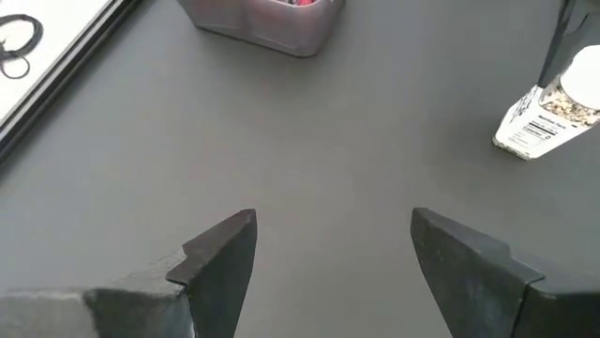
1. Could you work out the full three-part move from my fingertips to the white lid? Give it in inches.
right by 7.1 in, up by 1.8 in and forward by 4.8 in
